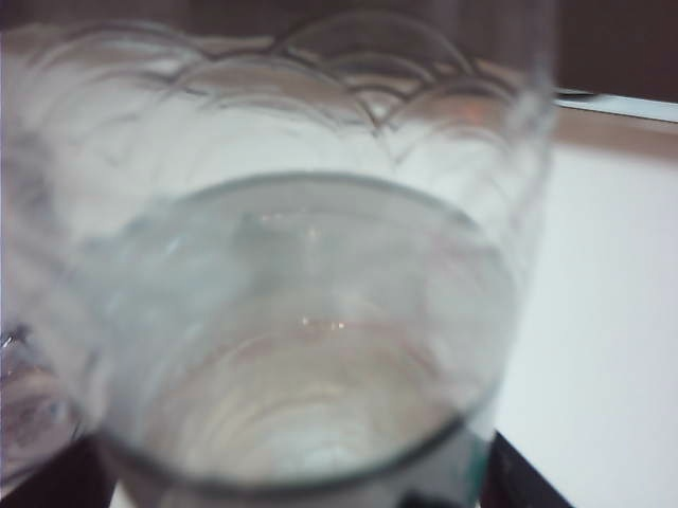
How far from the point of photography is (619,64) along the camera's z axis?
433 millimetres

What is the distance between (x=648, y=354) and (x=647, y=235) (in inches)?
4.29

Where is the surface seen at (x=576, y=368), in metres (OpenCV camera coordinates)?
(0.103, 0.052, 0.216)

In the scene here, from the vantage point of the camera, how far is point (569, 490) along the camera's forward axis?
0.561 feet

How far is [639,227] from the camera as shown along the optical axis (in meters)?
0.309

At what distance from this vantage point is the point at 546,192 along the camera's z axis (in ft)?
1.150

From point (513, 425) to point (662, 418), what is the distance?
61 mm

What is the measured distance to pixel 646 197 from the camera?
340 millimetres

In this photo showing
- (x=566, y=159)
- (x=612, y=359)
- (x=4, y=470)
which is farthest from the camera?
(x=566, y=159)

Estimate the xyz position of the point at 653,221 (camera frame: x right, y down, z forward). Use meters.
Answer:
(0.200, -0.020, 0.314)

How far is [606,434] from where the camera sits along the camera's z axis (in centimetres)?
18.9

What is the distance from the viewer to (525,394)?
0.673 feet

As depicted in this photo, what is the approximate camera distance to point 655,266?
0.276 metres

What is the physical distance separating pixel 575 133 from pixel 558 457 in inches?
13.38

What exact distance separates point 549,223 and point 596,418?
5.93 inches

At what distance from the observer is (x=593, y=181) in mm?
361

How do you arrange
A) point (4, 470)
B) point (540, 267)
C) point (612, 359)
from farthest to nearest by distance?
point (540, 267), point (612, 359), point (4, 470)

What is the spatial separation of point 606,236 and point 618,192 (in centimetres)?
6.7

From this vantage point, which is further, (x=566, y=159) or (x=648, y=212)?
(x=566, y=159)

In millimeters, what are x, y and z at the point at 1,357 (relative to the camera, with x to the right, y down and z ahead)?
(-156, 47, 218)

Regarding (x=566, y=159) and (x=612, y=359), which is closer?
(x=612, y=359)

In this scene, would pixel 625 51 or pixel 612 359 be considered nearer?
pixel 612 359
